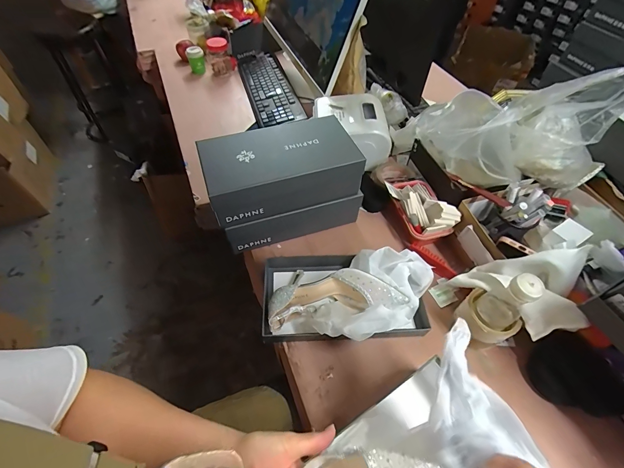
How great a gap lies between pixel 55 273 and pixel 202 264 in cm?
61.6

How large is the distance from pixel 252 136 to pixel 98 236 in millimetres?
1260

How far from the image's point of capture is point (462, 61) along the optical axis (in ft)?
5.653

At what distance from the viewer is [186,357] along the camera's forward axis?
125.0 cm

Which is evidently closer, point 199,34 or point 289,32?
point 289,32

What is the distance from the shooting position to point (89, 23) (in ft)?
4.860

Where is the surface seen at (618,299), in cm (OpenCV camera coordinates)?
(41.0, 8.7, 41.4)

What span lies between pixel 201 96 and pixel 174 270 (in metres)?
0.789

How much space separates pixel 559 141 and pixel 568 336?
1.173ft

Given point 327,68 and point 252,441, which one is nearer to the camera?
point 252,441

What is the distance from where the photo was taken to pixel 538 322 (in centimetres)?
50.2

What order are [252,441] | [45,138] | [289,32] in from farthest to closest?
[45,138] > [289,32] > [252,441]

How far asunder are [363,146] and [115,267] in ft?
4.167

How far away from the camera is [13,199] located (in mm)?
1430

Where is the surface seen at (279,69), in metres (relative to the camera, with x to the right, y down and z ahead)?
(-0.110, -0.558, 1.051)

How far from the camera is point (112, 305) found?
1358mm

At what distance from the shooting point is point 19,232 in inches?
55.66

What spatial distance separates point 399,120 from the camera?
0.920 metres

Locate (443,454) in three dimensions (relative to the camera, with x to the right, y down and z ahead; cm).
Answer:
(14.1, 23.7, 33.3)

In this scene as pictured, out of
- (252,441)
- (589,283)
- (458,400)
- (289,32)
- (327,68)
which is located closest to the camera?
(252,441)

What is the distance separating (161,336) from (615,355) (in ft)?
4.347

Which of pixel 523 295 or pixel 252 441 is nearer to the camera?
pixel 252 441

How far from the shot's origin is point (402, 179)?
79.0 centimetres
